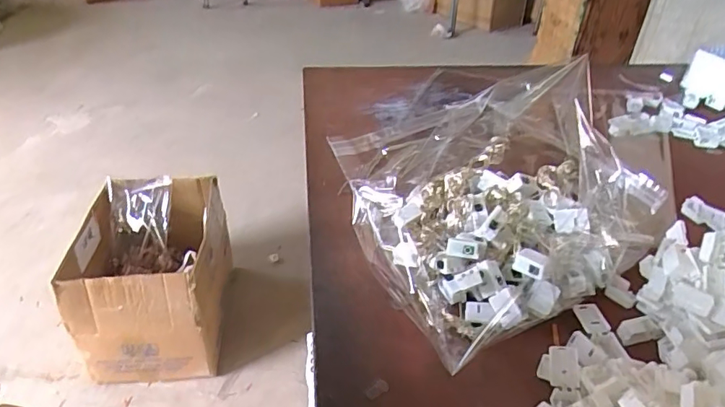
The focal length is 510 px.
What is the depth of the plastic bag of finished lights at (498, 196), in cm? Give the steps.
Opposite edges: (369, 263), (600, 131)
Physical size ≈ 22.7 cm
Apparent size = √((600 − 369)² + (263 − 131)²) = 266 px
Distance from the camera = focal length × physical size ÷ apparent size = 510 × 22.7 ÷ 266 = 43.5 cm
